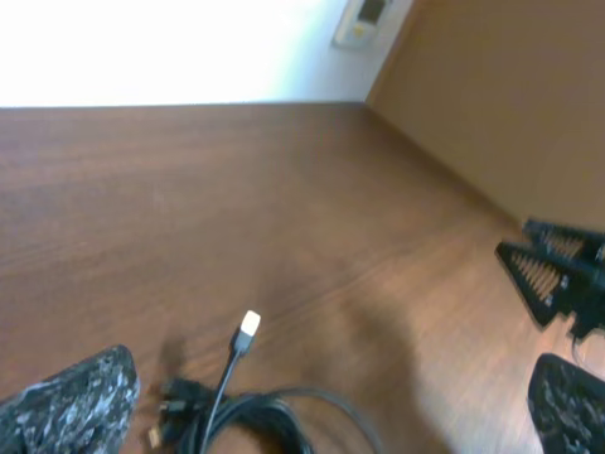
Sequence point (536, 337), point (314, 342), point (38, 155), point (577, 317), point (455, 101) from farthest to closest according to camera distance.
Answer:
point (455, 101) > point (536, 337) > point (38, 155) > point (314, 342) > point (577, 317)

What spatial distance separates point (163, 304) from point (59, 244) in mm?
111

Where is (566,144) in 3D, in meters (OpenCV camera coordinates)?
(0.543, -0.170, 0.789)

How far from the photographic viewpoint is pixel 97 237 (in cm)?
42.1

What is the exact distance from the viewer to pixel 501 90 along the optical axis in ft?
2.80

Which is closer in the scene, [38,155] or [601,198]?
[38,155]

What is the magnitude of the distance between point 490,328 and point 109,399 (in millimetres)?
564

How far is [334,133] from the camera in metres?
0.84

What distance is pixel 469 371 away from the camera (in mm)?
471

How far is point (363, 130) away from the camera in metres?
0.92

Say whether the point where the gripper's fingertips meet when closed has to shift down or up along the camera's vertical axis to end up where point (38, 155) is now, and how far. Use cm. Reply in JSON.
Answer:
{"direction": "up", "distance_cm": 11.2}

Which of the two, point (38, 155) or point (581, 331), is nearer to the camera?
point (581, 331)

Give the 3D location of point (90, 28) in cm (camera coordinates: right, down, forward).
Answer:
(-25.7, -24.2, 52.2)

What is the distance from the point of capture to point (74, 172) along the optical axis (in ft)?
1.56

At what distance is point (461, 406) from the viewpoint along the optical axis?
42.7 centimetres

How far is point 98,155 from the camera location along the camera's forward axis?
0.51 m

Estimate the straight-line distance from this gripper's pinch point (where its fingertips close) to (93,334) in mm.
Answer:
311

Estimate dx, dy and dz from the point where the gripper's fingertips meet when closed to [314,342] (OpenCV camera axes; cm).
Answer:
(0.5, 8.4, 32.5)

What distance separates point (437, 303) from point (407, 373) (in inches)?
5.74

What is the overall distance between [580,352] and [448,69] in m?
0.66

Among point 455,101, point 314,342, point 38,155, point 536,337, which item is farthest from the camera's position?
point 455,101

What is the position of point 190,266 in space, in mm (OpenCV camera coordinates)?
(-114, 41, 436)

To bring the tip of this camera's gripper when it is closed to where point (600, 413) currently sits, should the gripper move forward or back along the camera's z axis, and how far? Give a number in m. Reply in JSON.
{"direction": "back", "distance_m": 0.027}

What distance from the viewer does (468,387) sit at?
1.480ft

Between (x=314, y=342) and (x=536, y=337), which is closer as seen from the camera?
(x=314, y=342)

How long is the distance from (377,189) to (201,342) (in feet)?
1.49

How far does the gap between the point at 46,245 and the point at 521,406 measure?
1.745 ft
